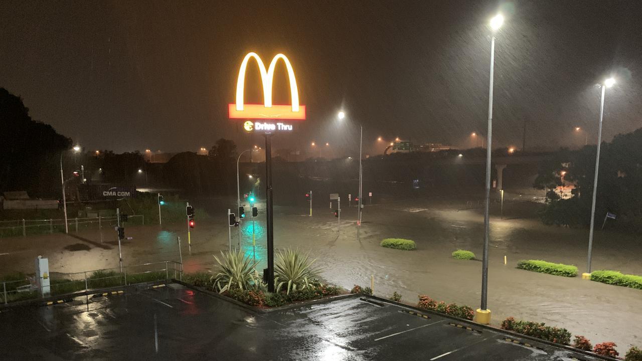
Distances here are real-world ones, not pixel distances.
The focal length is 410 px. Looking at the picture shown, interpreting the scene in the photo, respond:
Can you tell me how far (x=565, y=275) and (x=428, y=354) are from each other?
16872 mm

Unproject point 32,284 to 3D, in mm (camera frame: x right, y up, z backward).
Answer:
(-11737, -4232, -16562)

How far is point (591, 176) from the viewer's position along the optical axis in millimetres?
45531

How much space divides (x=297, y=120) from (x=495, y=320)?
34.1 ft

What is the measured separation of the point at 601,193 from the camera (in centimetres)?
4509

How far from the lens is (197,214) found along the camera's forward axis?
45781 mm

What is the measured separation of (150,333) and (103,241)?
888 inches

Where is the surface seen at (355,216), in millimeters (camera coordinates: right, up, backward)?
(4175, -4295, -48781)

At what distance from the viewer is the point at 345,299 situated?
50.5 feet

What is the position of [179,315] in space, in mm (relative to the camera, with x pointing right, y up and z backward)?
(-4626, -4396, -13297)

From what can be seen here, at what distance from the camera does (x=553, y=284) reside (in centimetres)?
2094

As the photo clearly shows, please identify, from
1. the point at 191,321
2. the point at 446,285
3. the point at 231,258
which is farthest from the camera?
the point at 446,285

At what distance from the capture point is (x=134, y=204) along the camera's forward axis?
45125 millimetres

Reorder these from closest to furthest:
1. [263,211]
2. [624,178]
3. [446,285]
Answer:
[446,285] < [624,178] < [263,211]

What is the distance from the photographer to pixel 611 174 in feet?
144

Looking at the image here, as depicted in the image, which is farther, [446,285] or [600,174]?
[600,174]

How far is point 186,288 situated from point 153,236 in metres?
18.3

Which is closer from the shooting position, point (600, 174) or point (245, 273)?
point (245, 273)

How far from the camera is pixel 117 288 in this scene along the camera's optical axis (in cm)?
1623

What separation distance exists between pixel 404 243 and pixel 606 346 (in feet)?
64.6

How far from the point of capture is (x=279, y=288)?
1530cm

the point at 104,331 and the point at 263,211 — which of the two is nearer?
the point at 104,331

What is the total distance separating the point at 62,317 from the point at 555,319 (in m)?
17.4
